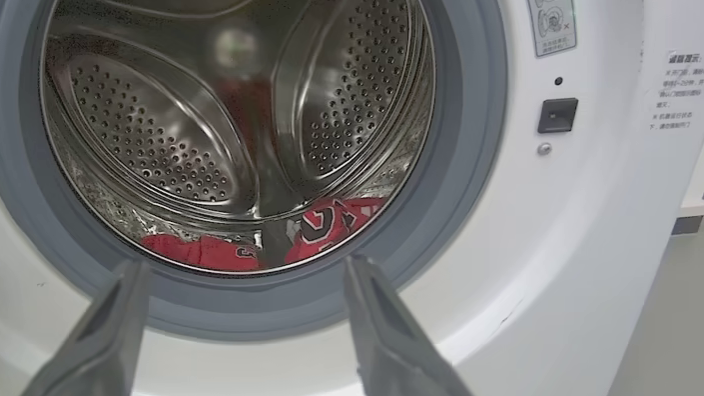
distance camera to point (332, 299): 38.4 cm
distance camera to point (251, 114): 70.1 cm
distance camera to point (83, 101): 65.2 cm
